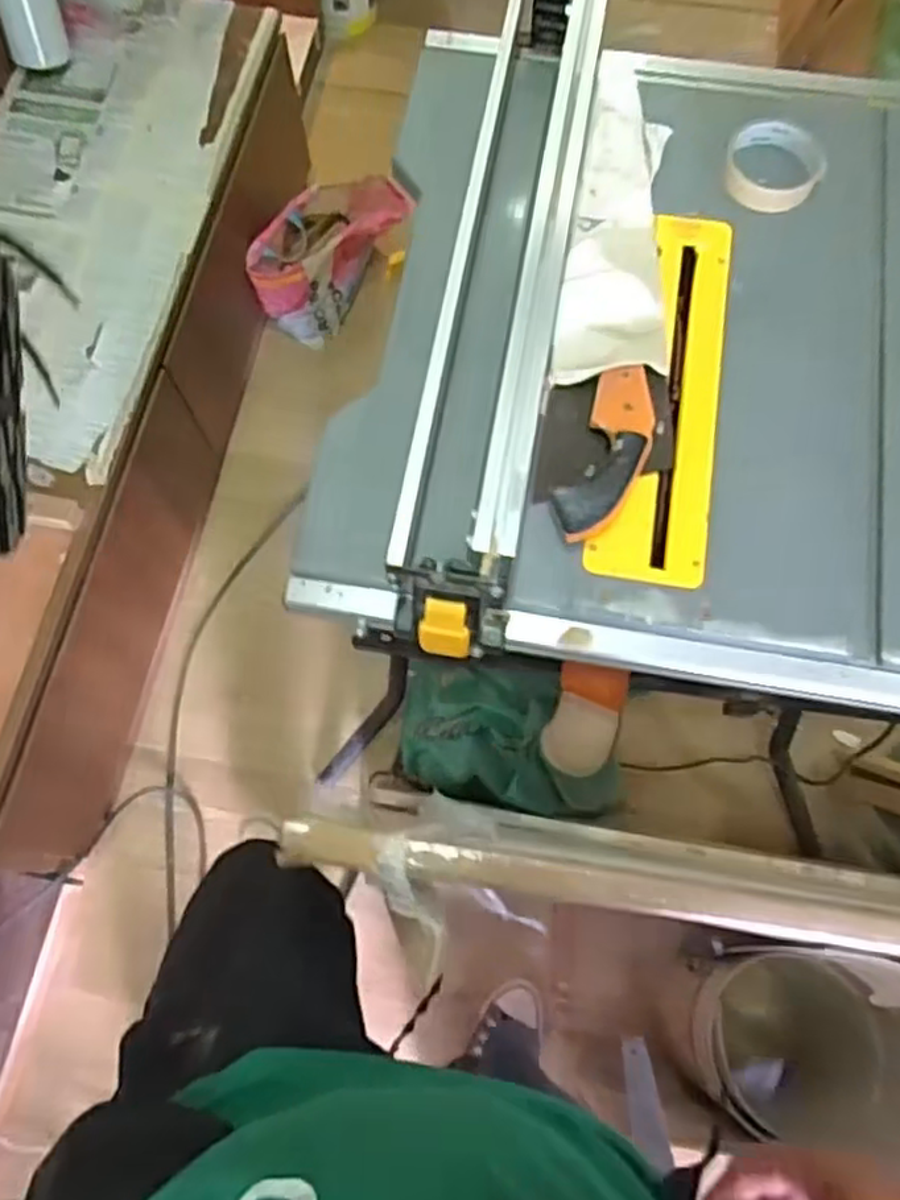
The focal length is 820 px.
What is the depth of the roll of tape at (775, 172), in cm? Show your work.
Endpoints: (724, 165), (826, 165)
True size: about 9.2 cm
Size in the image = 826 - 724 = 102 px
Distance = focal length * true size / size in the image = 820 * 9.2 / 102 = 74.0 cm
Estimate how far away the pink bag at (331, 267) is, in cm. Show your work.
Endpoints: (389, 177), (289, 336)
True size: about 37.8 cm
Size in the image = sqrt((389 - 289)^2 + (336 - 177)^2) = 188 px
Distance = focal length * true size / size in the image = 820 * 37.8 / 188 = 164.9 cm
